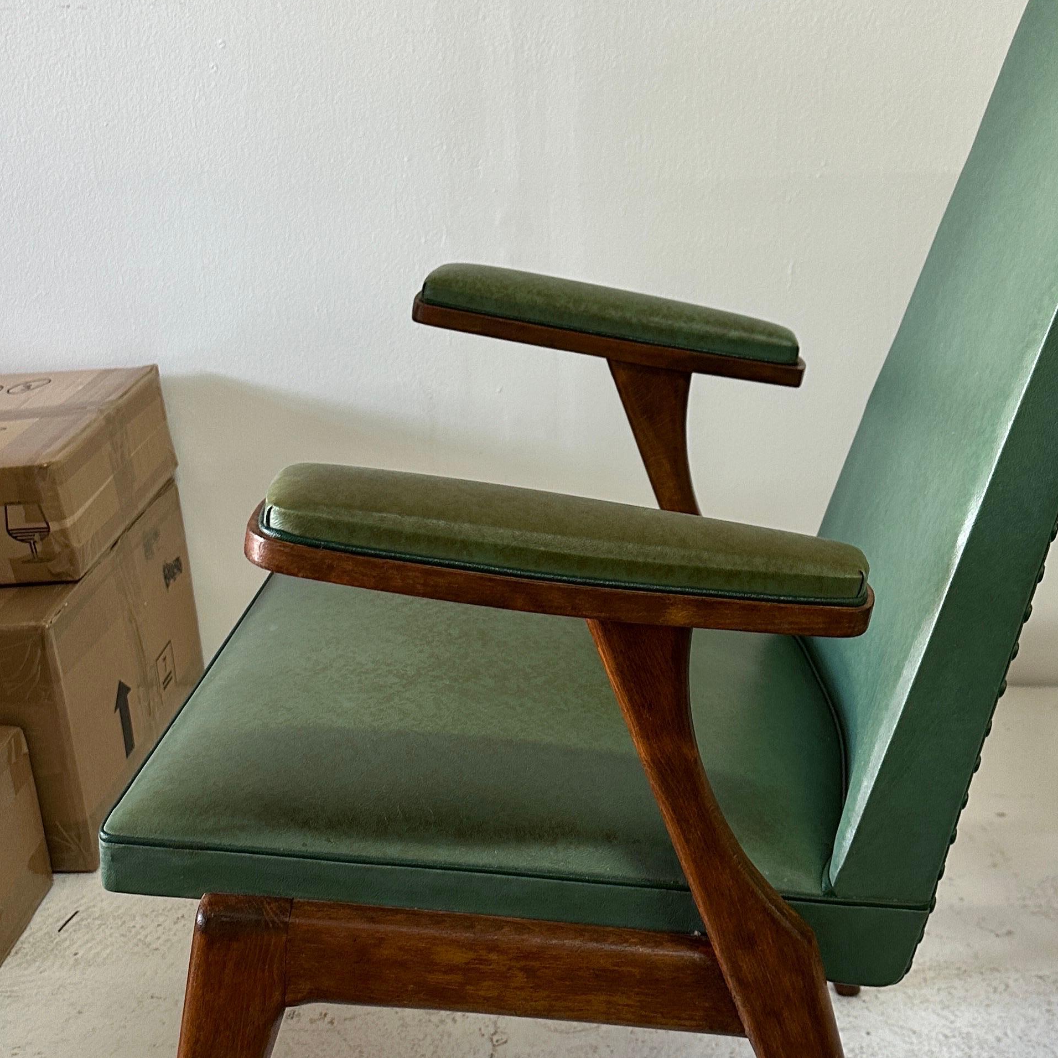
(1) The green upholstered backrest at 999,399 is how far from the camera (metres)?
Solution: roughly 1.173 metres
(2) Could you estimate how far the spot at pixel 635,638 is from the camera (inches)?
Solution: roughly 43.7 inches
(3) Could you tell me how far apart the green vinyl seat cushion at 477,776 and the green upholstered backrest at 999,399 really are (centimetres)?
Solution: roughly 36.9 centimetres
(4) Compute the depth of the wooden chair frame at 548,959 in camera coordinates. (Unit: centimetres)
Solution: roughly 123.6 centimetres
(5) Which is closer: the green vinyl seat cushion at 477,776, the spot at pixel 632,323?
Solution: the green vinyl seat cushion at 477,776
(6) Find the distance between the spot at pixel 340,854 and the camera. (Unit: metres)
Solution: roughly 1.206 metres
